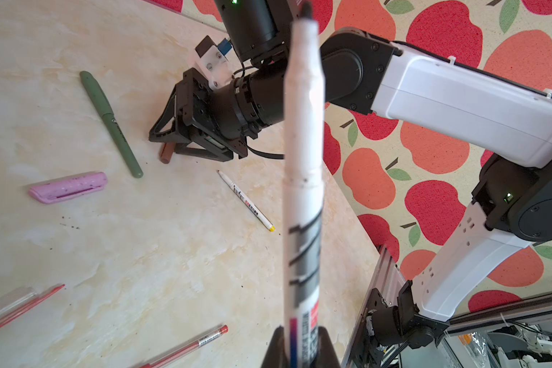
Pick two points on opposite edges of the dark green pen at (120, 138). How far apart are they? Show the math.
True size ~ 14.0 cm
Opposite edges: (83, 71), (141, 176)
Size in the image = sqrt((141 - 83)**2 + (176 - 71)**2) = 120 px
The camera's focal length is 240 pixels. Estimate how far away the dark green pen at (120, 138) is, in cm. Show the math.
Distance from the camera = focal length * true size / size in the image = 240 * 14.0 / 120 = 28.0 cm
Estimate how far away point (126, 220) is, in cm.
26.7
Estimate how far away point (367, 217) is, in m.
0.783
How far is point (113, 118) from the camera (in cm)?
29.5
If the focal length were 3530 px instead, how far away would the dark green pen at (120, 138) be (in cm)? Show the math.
Distance from the camera = focal length * true size / size in the image = 3530 * 14.0 / 120 = 411.8 cm
